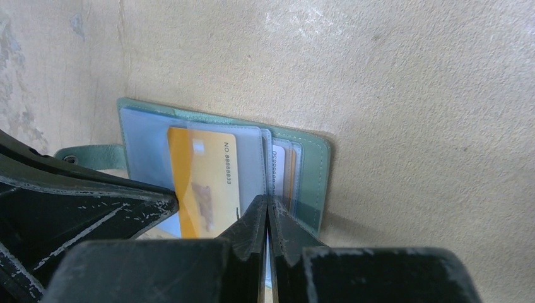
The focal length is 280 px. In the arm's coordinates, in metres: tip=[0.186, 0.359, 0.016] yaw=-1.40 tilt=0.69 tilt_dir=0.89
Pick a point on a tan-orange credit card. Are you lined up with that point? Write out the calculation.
Tan-orange credit card: at (201, 148)
Going straight down, the gripper lands at: (278, 195)
Gap right in the image ≈ -0.047 m
Gap up in the image ≈ 0.023 m
Image right, in the arm's axes = (cos(yaw), sin(yaw)) = (cos(-1.40), sin(-1.40)) = (0.170, -0.985)
Image up, in the arm's axes = (-sin(yaw), cos(yaw)) = (0.985, 0.170)
Move = gap right * image right + gap up * image up = -0.047 * (0.170, -0.985) + 0.023 * (0.985, 0.170) = (0.015, 0.050) m
New position = tip + move = (0.186, 0.359) + (0.015, 0.050) = (0.201, 0.409) m
Distance to move = sqrt(0.015^2 + 0.050^2) = 0.052 m
Lined up (within 0.02 m)? 0.052 >= 0.02, so no
